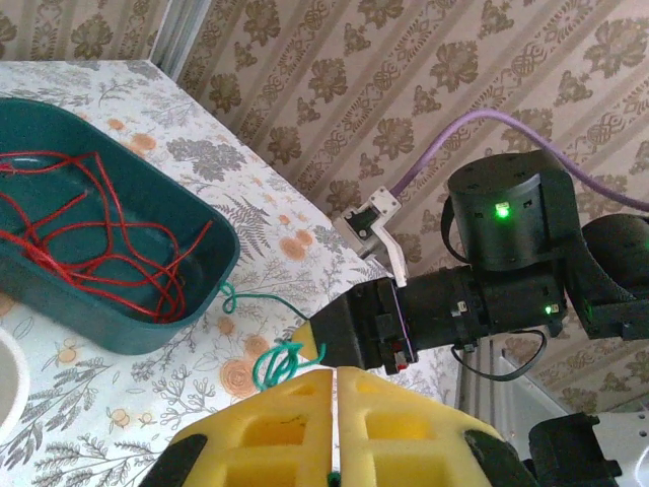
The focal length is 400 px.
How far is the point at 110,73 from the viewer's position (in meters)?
0.565

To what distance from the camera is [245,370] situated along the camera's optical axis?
0.378 metres

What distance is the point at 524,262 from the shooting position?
25.1 cm

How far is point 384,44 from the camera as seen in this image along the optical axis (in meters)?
0.578

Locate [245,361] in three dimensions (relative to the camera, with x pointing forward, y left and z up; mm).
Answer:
(385, 80, -115)

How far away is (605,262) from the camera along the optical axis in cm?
25.5

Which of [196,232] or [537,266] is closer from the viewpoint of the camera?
[537,266]

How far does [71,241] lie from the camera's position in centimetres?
35.4

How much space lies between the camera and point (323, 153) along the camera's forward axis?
0.680 meters

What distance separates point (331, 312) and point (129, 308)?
0.183 metres

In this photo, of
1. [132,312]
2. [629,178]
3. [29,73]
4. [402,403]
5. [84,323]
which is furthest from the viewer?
[629,178]

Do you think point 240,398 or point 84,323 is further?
point 240,398

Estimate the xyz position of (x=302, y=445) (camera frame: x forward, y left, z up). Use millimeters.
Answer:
(61, 4, -31)

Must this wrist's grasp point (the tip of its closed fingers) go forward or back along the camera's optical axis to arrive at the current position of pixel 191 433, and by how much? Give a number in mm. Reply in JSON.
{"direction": "back", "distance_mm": 29}

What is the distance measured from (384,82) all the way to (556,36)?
230mm

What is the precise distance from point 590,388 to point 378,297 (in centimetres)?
62.0

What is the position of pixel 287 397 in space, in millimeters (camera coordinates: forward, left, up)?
(77, 8, -30)

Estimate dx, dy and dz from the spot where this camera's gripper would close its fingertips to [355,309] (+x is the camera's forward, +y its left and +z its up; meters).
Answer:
(0.200, -0.019, -0.014)

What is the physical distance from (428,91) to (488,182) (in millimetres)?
390

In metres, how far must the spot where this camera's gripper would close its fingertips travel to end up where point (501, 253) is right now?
0.193

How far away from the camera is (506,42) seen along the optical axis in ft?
1.729

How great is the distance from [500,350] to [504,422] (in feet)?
0.531

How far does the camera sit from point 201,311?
31.0cm

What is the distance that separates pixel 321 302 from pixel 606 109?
1.499 feet

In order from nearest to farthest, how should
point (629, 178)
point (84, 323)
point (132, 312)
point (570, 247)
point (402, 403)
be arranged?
point (402, 403) < point (570, 247) < point (84, 323) < point (132, 312) < point (629, 178)

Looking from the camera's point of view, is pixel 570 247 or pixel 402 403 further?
pixel 570 247

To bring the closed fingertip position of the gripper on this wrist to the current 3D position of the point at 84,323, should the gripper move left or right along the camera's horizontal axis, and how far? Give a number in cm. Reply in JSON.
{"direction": "left", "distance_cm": 18.0}
